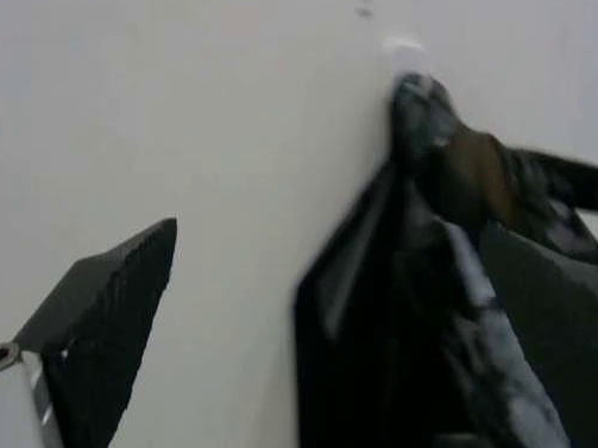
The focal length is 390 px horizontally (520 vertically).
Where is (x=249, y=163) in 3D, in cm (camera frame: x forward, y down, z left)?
(37.0, -4.3, 4.7)

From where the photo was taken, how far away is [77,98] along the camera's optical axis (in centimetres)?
31.0

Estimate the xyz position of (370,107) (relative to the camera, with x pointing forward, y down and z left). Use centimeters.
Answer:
(41.8, -9.4, -7.7)

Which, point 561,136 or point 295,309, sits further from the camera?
point 561,136

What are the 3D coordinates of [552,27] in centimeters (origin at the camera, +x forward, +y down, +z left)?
(52.0, -19.7, -33.9)

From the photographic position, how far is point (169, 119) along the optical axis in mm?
339

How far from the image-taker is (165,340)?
0.35 meters

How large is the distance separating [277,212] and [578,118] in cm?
46.3

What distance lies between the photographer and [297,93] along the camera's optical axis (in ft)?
1.26

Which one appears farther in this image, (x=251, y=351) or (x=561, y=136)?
(x=561, y=136)

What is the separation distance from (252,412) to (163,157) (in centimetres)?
20.6

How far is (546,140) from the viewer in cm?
52.8

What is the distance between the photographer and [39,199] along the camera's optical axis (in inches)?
11.96

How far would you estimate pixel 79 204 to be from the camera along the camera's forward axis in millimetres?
315

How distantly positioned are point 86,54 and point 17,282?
0.15m

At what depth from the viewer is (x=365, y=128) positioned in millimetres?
417

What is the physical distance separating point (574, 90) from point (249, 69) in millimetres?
473

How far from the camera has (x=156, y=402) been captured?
348mm

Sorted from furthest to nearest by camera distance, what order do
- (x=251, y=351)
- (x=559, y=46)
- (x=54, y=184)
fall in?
1. (x=559, y=46)
2. (x=251, y=351)
3. (x=54, y=184)

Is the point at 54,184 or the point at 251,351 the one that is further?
the point at 251,351

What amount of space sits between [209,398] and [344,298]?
0.15m

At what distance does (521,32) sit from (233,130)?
39.1 centimetres

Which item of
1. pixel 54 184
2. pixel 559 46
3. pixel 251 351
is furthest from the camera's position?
pixel 559 46
